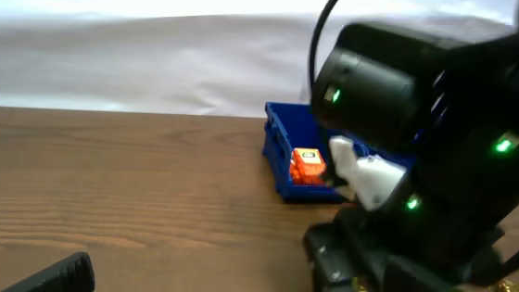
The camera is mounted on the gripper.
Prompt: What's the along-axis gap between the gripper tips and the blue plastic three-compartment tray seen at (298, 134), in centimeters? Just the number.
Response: 41.5

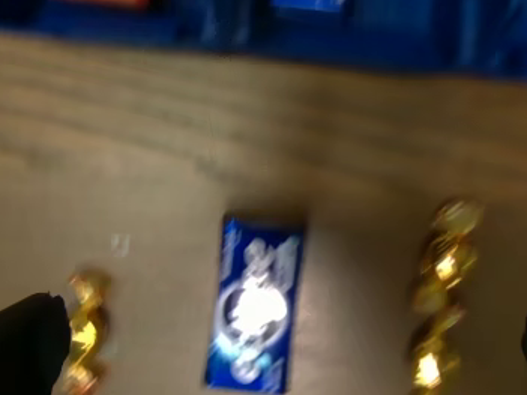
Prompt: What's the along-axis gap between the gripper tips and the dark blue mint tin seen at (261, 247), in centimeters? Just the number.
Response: 9.0

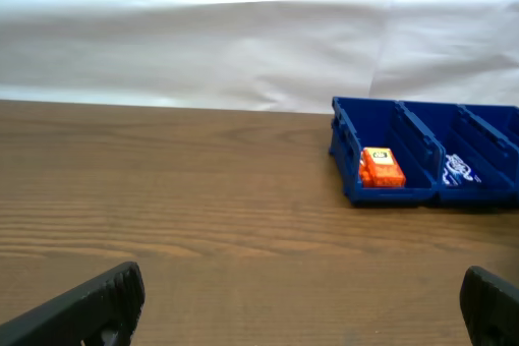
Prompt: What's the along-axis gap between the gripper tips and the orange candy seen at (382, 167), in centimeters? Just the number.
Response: 28.3

